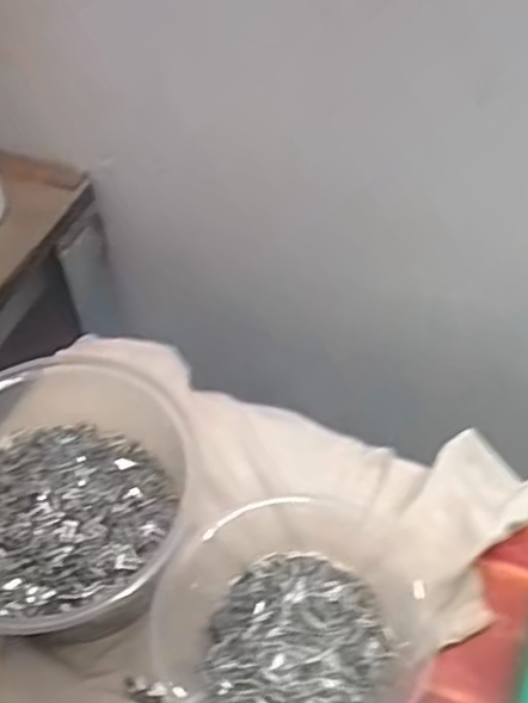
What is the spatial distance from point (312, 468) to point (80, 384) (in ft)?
0.459

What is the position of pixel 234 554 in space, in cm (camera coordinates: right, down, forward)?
(-1.6, 10.9, 42.7)

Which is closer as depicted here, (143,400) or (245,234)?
(143,400)

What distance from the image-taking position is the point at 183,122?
24.19 inches

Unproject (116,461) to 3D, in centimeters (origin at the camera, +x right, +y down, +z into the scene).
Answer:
(-7.6, 5.7, 41.2)

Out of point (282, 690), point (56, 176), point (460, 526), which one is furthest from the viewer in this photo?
point (56, 176)

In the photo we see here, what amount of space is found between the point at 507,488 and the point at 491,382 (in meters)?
0.150

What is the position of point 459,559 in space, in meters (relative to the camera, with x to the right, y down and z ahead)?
(0.095, 0.102, 0.397)

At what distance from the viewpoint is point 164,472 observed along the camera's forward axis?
0.420m

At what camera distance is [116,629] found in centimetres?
40.1

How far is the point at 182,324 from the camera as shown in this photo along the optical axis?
68.6 centimetres

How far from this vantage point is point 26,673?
0.381 meters

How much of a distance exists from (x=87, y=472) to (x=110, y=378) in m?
0.051

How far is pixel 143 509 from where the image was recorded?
39.4 centimetres

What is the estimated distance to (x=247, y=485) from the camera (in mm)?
454

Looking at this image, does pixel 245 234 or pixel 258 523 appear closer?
pixel 258 523

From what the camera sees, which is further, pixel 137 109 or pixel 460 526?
pixel 137 109

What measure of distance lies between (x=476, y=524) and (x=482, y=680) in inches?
2.94

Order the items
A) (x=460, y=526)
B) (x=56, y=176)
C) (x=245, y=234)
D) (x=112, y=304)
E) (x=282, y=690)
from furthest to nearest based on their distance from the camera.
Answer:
(x=112, y=304) → (x=245, y=234) → (x=56, y=176) → (x=460, y=526) → (x=282, y=690)

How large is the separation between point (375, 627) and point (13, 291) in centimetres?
31.8

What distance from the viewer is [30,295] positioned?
571mm

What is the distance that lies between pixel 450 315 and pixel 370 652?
0.944 ft

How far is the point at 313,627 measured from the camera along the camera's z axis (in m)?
0.377
